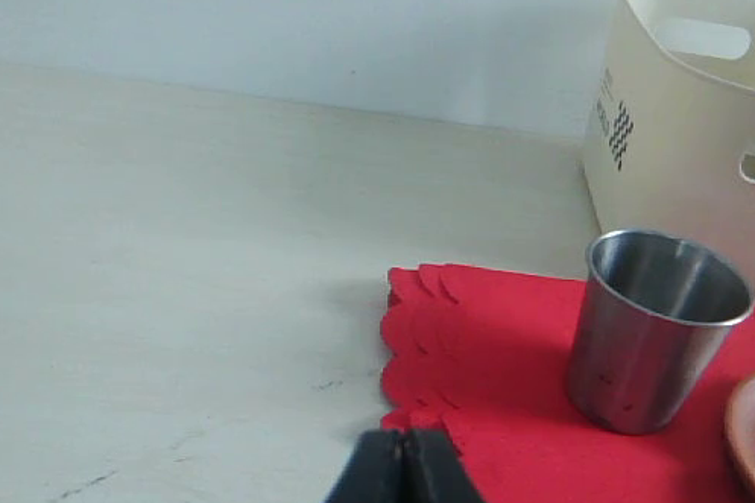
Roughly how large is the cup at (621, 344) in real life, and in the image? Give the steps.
Real size ≈ 9.5 cm
Endpoints: (576, 405), (697, 243)
Size in the image = √((697 - 576)² + (405 - 243)²) = 202 px
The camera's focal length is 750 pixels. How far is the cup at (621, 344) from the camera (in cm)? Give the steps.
Distance from the camera = focal length · real size / size in the image = 750 · 9.5 / 202 = 35.3 cm
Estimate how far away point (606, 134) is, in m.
0.510
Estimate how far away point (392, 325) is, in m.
0.403
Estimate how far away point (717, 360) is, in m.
0.402
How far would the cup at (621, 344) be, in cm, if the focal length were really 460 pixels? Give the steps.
Distance from the camera = focal length · real size / size in the image = 460 · 9.5 / 202 = 21.6 cm
